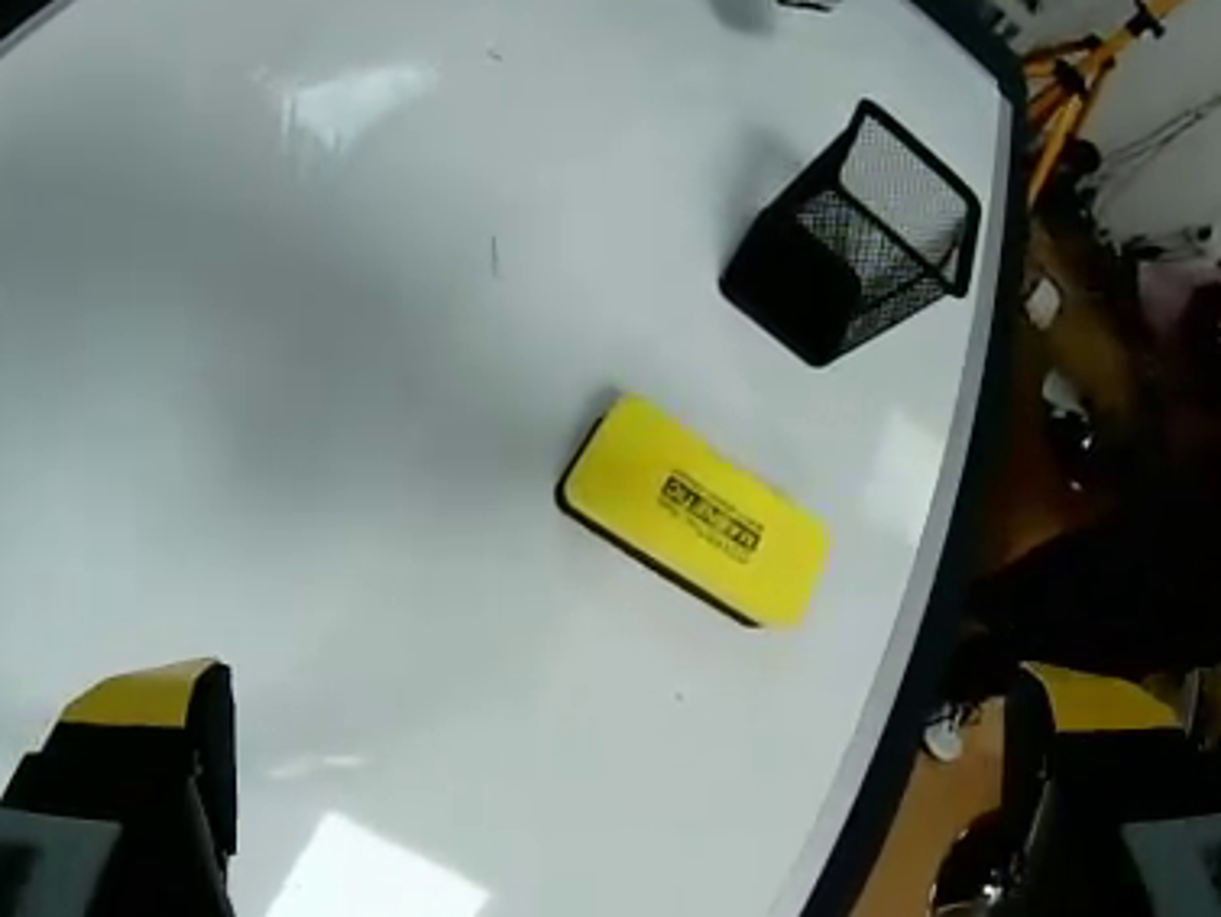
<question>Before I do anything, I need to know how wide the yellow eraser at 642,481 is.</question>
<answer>around 5.1 cm</answer>
